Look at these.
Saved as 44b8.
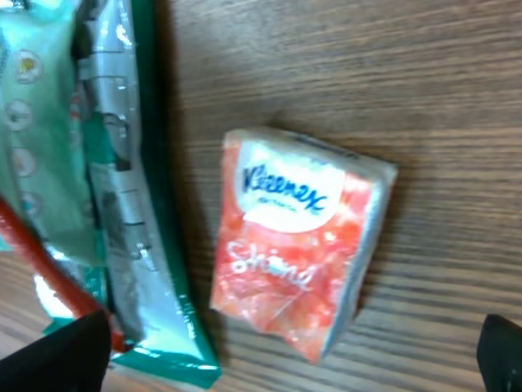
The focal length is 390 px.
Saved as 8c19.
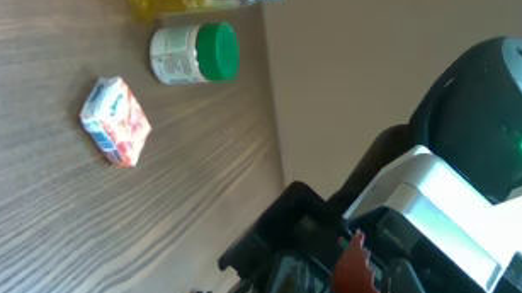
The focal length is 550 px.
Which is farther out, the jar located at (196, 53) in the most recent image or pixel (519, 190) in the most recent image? jar located at (196, 53) in the most recent image
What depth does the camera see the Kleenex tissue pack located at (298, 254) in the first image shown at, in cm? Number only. 12.4
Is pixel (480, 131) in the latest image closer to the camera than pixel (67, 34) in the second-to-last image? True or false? False.
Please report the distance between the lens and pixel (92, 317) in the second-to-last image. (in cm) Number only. 9.2
